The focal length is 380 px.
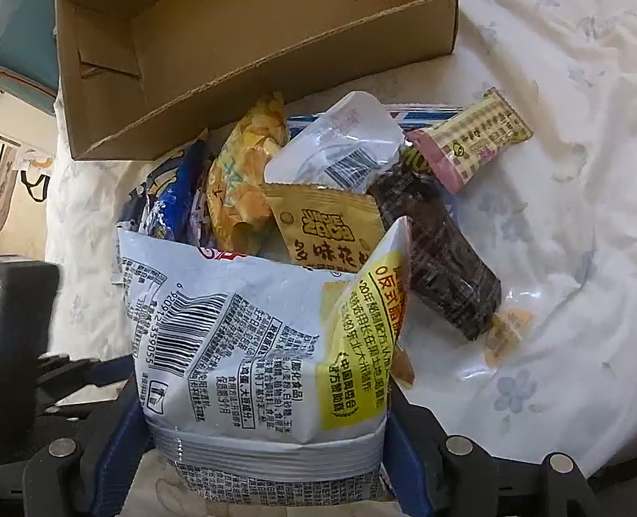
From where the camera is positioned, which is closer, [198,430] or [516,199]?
[198,430]

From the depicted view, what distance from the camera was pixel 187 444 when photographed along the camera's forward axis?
8.4 cm

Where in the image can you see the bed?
(611, 86)

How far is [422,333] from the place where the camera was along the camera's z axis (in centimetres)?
19.0

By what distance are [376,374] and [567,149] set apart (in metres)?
0.182

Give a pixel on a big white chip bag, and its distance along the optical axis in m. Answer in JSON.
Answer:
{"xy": [263, 353], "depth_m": 0.087}

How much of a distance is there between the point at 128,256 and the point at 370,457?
0.296 feet

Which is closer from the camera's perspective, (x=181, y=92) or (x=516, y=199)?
(x=516, y=199)

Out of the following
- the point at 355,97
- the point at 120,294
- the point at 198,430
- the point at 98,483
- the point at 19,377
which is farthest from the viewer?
the point at 120,294

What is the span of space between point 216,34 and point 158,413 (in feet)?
1.036

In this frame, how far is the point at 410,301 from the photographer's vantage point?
0.196 meters

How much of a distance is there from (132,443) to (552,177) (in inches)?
8.86

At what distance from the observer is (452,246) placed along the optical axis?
174mm

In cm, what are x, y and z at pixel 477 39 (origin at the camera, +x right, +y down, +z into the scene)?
(11.6, -15.1, 21.3)

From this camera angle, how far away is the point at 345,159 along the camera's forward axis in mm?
177

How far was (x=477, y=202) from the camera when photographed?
0.195 metres

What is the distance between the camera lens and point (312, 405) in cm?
8.1

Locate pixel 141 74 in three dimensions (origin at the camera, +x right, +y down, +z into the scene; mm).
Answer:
(-170, -189, 314)

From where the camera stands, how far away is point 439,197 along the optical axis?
0.583ft
